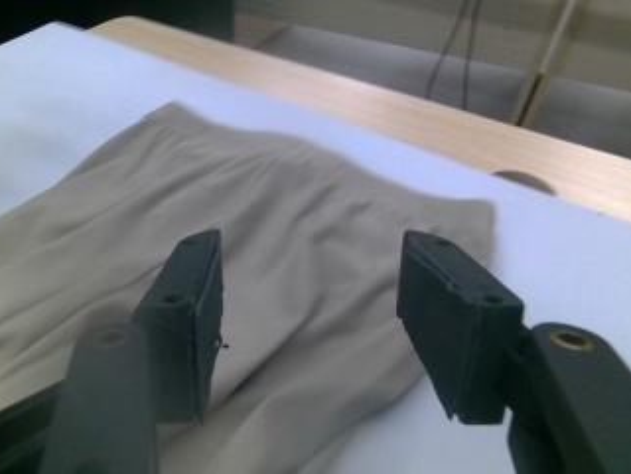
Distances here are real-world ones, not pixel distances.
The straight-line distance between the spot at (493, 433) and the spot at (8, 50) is 569 mm.
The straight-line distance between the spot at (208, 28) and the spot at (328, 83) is 1027 mm.
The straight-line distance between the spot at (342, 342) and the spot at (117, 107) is 291 mm.
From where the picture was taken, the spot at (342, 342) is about 208 mm away.
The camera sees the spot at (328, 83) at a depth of 433 mm.
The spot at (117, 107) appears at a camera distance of 360 mm.
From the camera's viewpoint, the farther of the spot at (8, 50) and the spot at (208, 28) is the spot at (208, 28).
